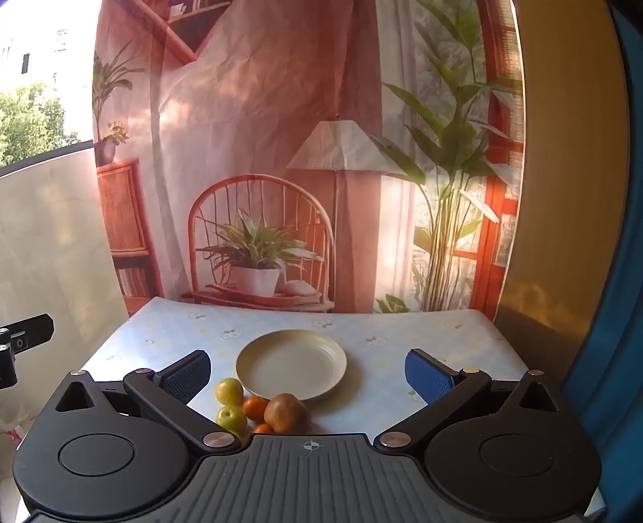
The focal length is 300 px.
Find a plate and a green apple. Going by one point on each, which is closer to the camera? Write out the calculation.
Plate: pixel (297, 362), depth: about 54.8 cm
Green apple: pixel (228, 391), depth: about 43.4 cm
Depths: 43.4 < 54.8
Answer: green apple
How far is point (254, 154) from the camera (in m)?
0.677
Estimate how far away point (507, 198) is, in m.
0.637
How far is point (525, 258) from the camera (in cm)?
66.7
